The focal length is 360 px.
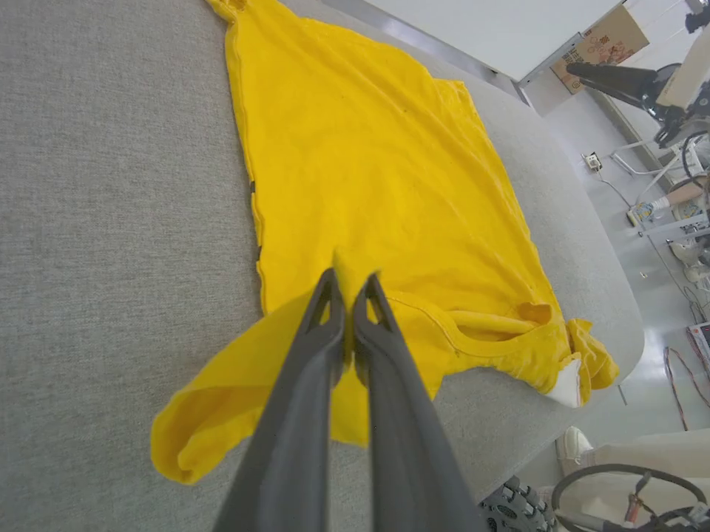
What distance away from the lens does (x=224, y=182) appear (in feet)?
0.664

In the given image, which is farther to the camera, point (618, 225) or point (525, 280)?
point (618, 225)

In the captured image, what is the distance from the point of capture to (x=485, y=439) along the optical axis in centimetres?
28.3

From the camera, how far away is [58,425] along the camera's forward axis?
0.131 metres

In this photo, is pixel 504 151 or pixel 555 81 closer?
pixel 504 151

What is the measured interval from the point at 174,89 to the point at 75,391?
6.72 inches

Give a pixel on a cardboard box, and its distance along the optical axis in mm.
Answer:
[602, 44], 2243 mm

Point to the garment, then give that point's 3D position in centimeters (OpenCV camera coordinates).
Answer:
[381, 162], at (2.1, -8.3, 28.6)

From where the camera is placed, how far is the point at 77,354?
140 mm

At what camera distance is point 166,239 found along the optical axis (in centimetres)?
17.4

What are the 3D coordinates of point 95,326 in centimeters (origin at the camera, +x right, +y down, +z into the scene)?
(-11.1, 2.6, 14.7)

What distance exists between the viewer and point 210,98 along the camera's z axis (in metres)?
0.216

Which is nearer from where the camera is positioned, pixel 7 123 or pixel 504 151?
pixel 7 123

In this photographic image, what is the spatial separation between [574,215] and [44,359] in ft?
2.116

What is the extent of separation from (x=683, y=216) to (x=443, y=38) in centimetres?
195.9

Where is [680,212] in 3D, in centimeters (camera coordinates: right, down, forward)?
(196.1, -32.3, 218.5)

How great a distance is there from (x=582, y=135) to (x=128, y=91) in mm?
2793

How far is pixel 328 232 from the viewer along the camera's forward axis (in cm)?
22.6

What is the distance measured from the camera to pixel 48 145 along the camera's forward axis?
0.505 feet
